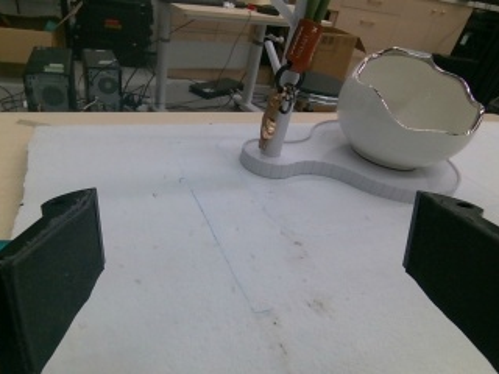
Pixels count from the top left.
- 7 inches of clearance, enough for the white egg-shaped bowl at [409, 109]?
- yes
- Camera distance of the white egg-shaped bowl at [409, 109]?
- Depth: 15.5 inches.
